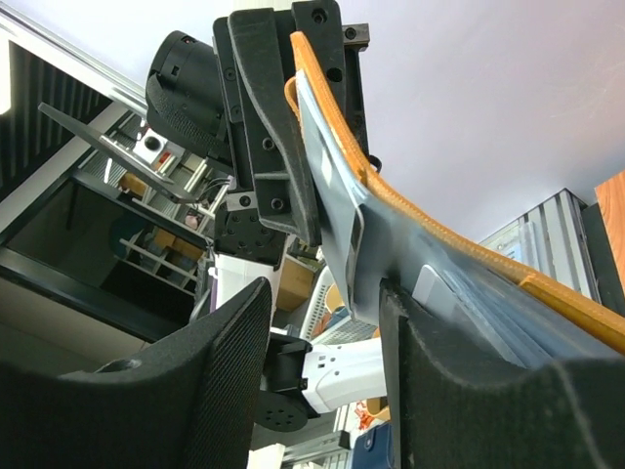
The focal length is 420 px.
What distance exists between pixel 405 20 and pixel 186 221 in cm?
414.1

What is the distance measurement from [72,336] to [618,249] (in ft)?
14.952

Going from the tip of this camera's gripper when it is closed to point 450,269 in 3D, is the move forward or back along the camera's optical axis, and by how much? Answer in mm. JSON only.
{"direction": "back", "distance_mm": 50}

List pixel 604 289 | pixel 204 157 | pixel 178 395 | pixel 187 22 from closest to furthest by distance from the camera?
pixel 178 395 < pixel 204 157 < pixel 604 289 < pixel 187 22

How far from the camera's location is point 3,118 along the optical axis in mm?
3292

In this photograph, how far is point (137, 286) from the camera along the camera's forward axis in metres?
4.203

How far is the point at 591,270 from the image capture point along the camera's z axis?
52.1 centimetres

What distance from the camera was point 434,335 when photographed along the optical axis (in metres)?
0.090

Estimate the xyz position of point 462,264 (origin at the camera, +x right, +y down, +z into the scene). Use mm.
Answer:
(35, 7, 96)

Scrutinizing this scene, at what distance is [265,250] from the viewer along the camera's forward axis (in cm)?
34.5

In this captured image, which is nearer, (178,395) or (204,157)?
(178,395)

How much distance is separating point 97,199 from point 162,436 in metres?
4.716

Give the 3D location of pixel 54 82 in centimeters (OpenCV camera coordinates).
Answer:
(-215.0, -127.1, 364.1)

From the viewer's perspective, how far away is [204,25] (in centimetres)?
57.5

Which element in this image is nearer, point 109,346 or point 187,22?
point 187,22

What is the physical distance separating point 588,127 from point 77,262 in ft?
14.114

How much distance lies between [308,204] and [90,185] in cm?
452.8

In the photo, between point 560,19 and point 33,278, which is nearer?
point 560,19

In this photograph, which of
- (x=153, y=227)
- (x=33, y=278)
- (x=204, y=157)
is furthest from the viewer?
(x=153, y=227)

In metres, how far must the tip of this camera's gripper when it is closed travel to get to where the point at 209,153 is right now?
0.189

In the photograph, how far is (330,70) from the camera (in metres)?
0.189

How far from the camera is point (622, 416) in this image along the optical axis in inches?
1.16

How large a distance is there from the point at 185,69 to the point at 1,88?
357.7cm

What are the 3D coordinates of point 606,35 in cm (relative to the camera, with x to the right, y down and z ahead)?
(34.2, -23.1, 45.8)

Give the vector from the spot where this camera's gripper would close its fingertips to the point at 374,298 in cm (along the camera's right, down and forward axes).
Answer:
(1.7, 0.4, -0.3)

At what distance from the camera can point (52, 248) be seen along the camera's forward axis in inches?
154.69

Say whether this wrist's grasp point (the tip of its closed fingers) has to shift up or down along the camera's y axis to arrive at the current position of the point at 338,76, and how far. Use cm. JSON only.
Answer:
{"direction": "up", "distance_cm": 9.0}
